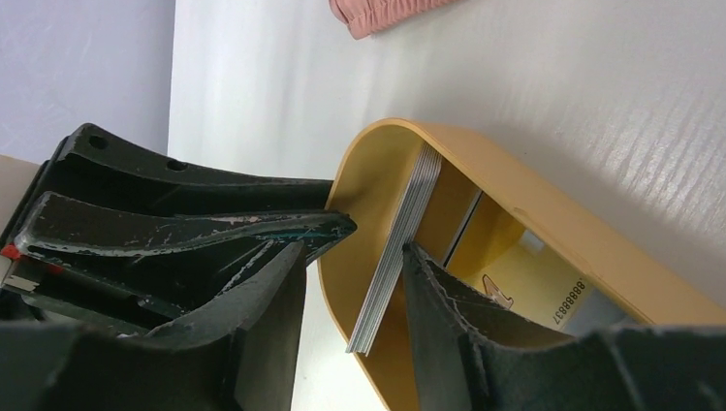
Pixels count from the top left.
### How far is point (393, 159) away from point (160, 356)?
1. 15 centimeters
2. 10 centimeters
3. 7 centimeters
1

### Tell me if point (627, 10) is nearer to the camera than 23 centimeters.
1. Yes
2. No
1

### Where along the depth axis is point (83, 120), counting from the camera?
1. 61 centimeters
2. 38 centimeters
1

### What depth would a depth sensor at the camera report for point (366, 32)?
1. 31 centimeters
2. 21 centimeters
2

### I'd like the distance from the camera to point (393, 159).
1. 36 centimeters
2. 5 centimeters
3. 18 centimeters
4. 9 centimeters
3

